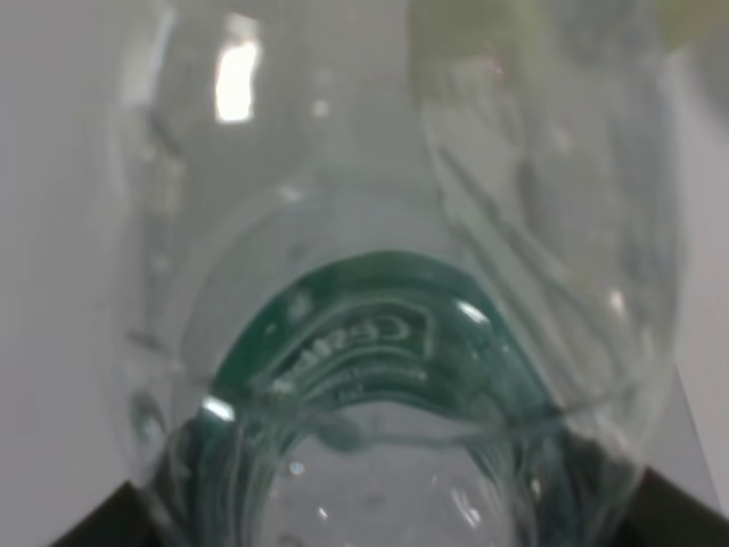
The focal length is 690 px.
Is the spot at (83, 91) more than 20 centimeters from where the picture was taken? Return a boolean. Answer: true
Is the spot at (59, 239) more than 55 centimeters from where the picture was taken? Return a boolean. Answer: false
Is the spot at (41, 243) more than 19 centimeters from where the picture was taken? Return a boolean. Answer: true
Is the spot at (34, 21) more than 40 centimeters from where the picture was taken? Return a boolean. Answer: false
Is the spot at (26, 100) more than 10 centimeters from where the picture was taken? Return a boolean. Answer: true
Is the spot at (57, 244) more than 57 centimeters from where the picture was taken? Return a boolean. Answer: false
